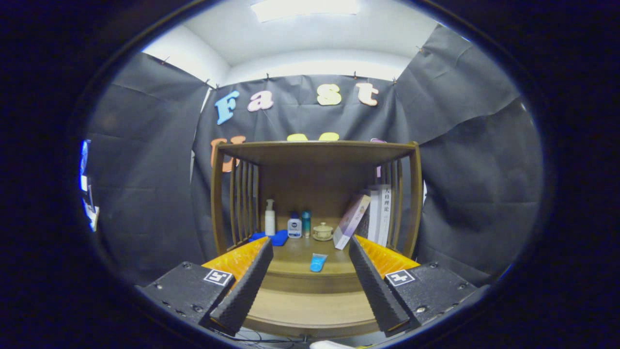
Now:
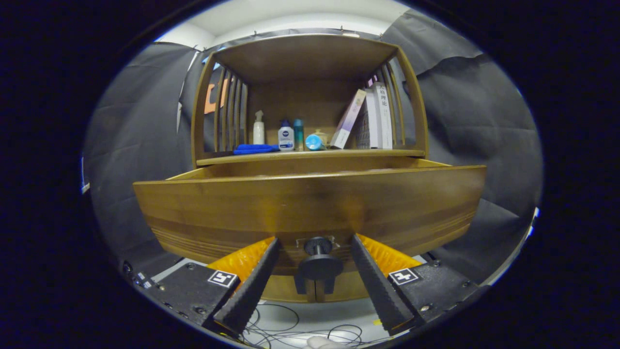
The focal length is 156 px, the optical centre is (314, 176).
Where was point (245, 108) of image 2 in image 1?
[257, 190]
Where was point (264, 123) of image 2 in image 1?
[275, 212]
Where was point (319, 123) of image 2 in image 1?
[325, 214]
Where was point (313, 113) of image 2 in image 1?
[320, 203]
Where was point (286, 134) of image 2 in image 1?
[294, 225]
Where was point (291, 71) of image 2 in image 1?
[301, 161]
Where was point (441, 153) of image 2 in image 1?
[440, 224]
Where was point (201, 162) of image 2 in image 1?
hidden
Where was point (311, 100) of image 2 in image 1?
[319, 190]
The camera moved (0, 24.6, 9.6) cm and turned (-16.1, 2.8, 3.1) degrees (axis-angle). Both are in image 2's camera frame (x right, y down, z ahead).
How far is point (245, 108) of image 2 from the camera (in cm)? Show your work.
In image 1: (257, 190)
Lens distortion: too large to triangulate
Depth by eye: about 55.2 cm
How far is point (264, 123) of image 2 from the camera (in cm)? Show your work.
In image 1: (275, 212)
Lens distortion: too large to triangulate
Depth by eye: about 60.3 cm
